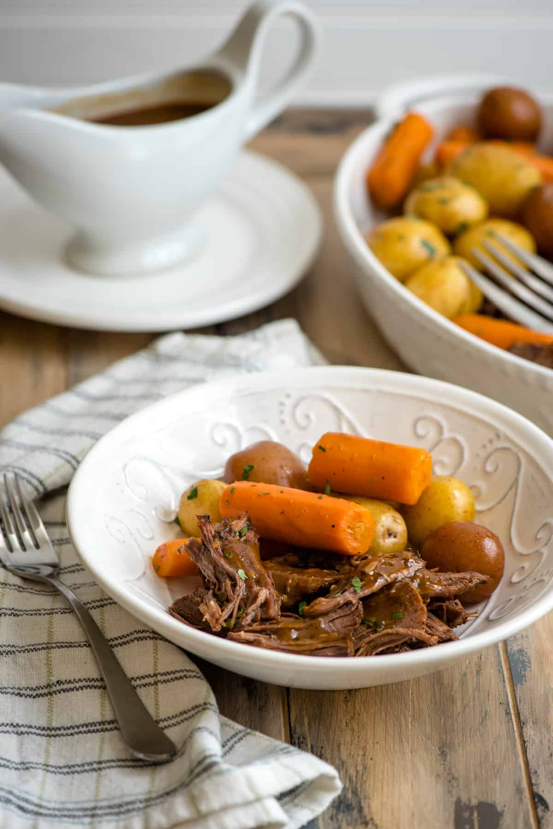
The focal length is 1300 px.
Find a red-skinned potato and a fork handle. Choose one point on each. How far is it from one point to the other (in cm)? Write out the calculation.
Red-skinned potato: pixel (267, 466), depth ≈ 60.0 cm
Fork handle: pixel (121, 690), depth ≈ 54.1 cm
Offset across the image ≈ 10.9 cm
Depth offset = 60.0 - 54.1 = 5.9 cm
Total distance = √(offset across the image² + depth offset²) = √(10.9² + 5.9²) = 12.4 cm
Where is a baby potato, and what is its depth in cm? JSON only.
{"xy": [497, 176], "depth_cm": 82.2}
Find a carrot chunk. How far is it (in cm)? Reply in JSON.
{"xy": [301, 517], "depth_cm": 56.3}
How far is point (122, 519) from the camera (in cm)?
58.3
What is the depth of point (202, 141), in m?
0.771
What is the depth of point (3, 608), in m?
0.582
